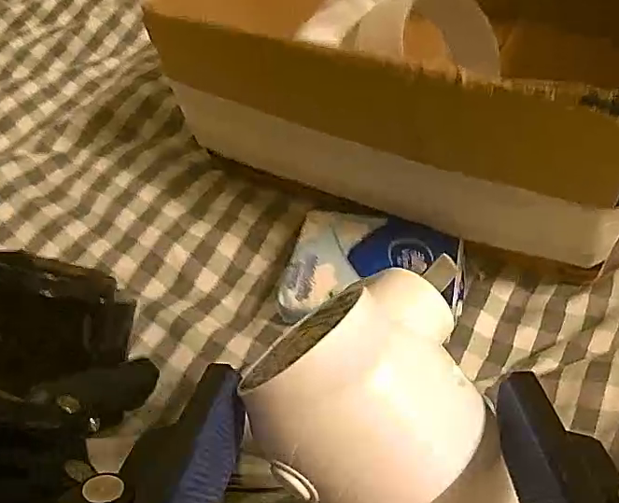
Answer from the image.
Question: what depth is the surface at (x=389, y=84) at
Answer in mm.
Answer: The surface at (x=389, y=84) sits 192 millimetres from the camera.

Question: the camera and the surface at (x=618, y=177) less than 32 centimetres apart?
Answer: yes

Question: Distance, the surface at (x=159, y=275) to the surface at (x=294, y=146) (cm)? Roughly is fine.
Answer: The segment joining the surface at (x=159, y=275) and the surface at (x=294, y=146) has a length of 9 centimetres.

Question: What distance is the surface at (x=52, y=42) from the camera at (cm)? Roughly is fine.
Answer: From the viewpoint of this photo, the surface at (x=52, y=42) is 37 centimetres away.

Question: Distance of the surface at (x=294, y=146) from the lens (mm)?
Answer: The estimated depth of the surface at (x=294, y=146) from the camera is 253 millimetres.

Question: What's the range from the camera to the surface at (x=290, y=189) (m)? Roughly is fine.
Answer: The surface at (x=290, y=189) sits 0.30 metres from the camera.

